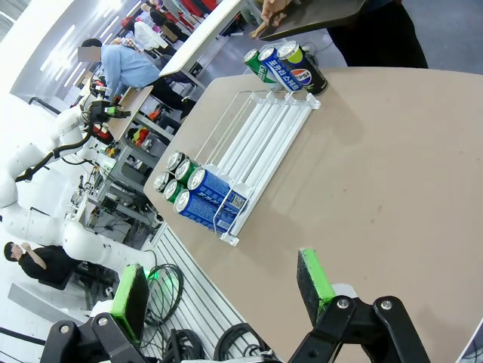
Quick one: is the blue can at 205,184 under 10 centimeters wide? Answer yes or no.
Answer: Yes.
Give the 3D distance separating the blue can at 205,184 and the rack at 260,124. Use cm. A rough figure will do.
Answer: Straight line: 28 centimeters.
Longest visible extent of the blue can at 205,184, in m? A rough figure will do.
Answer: Probably 0.13 meters.
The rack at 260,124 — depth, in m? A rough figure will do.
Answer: Roughly 0.72 meters from the viewpoint.
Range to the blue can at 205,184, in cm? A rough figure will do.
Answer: It's roughly 53 centimeters from the lens.
